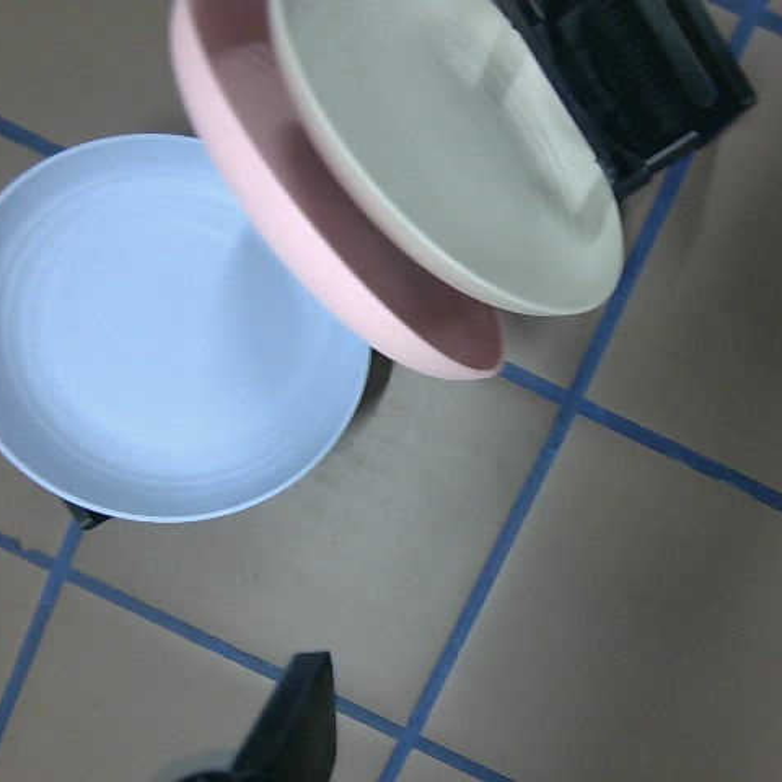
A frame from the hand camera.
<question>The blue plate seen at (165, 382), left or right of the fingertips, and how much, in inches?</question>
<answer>Estimate: 8.1in to the left.</answer>
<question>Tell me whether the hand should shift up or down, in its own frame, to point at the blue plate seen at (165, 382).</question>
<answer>The gripper should go up.</answer>
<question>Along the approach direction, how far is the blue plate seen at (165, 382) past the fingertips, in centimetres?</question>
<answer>28.1cm forward.</answer>
